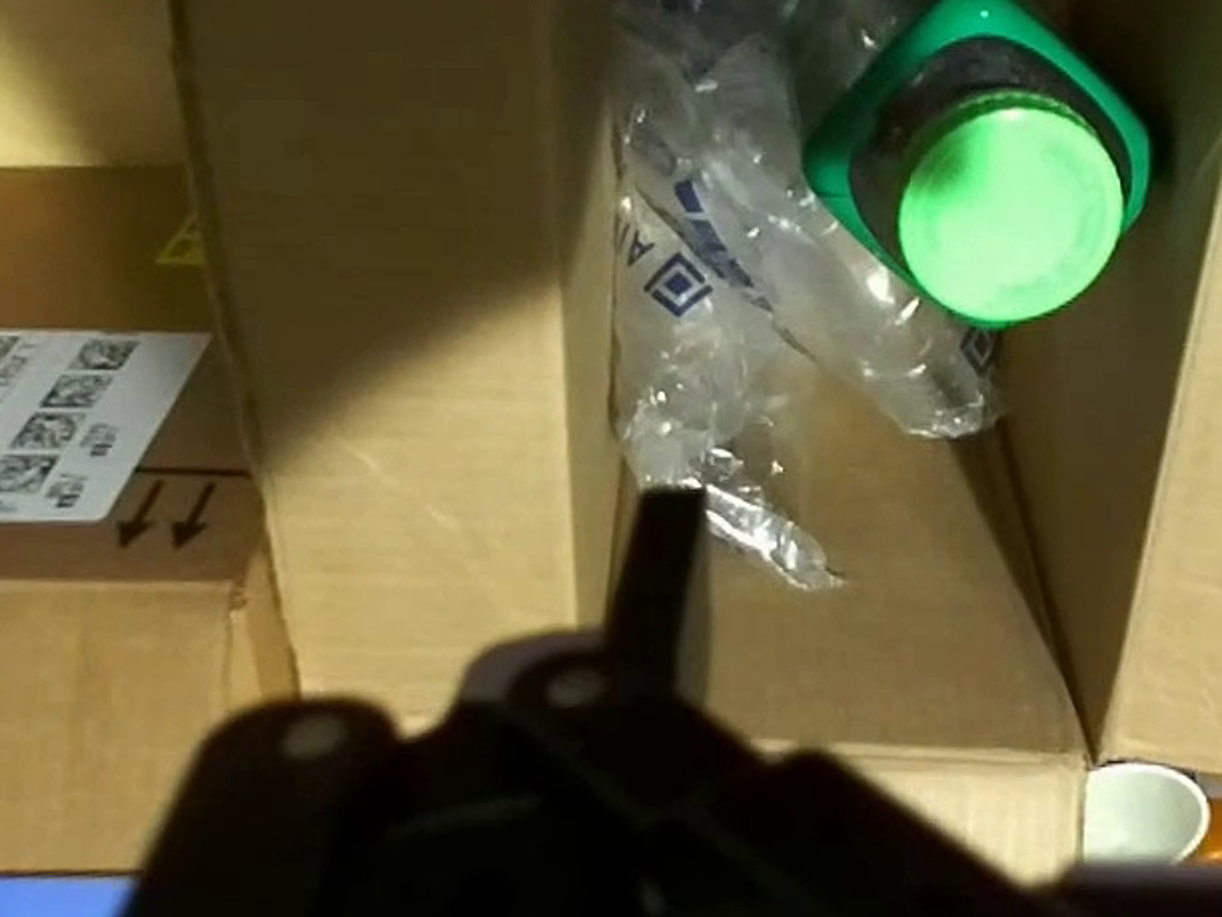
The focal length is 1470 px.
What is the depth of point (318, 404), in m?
0.388
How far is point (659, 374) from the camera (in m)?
0.491
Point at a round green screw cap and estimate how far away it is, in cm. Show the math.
Pixel: (1015, 194)
Edges: (968, 319), (1055, 102)
Size in pixels = √((1055 - 968)² + (319 - 102)²) = 234 px
True size ≈ 6.0 cm
Depth = focal length × true size / size in pixels = 1470 × 6.0 / 234 = 37.7 cm
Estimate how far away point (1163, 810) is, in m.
0.696
